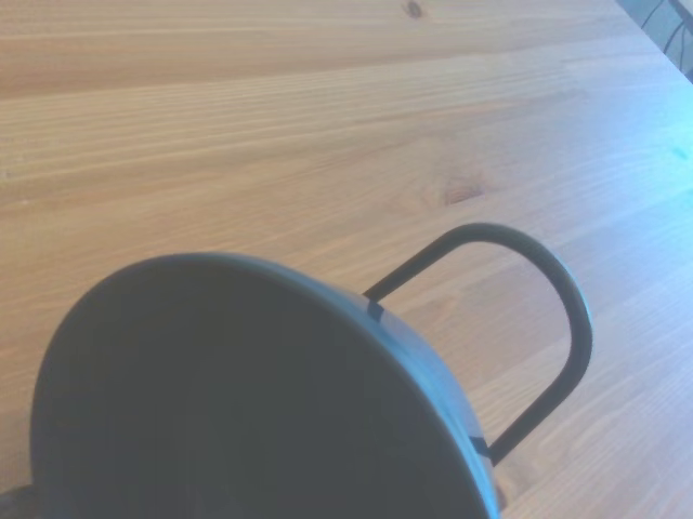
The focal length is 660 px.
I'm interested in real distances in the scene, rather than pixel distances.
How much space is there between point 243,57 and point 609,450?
0.276m

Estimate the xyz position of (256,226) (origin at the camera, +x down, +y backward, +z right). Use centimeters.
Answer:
(-1.7, -30.3, -4.0)

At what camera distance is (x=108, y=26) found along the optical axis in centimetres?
33.2

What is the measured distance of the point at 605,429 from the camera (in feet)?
1.084

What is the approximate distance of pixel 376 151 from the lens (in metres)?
0.371

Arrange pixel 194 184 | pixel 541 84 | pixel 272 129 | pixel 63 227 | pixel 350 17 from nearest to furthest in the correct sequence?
pixel 63 227 < pixel 194 184 < pixel 272 129 < pixel 350 17 < pixel 541 84

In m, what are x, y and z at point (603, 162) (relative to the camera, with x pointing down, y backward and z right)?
(-0.072, -0.477, 0.184)

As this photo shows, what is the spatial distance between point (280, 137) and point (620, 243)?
0.762ft

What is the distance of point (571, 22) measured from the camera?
586 mm

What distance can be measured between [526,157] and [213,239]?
0.237 m

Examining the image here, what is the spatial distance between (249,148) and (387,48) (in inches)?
6.04

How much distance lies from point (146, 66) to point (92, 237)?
10.8cm

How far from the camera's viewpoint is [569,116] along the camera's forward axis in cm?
49.2

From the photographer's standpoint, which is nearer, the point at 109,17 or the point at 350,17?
the point at 109,17

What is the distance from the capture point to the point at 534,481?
0.961 feet

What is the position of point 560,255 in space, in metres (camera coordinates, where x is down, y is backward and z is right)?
(-0.004, -0.394, 0.127)

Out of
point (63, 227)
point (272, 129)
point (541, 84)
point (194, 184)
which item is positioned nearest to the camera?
point (63, 227)

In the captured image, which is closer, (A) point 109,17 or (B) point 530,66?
(A) point 109,17

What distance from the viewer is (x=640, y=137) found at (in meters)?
0.524

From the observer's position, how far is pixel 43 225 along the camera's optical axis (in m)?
0.257

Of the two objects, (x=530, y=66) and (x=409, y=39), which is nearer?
(x=409, y=39)

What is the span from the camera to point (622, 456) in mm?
326

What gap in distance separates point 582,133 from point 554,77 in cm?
5.9
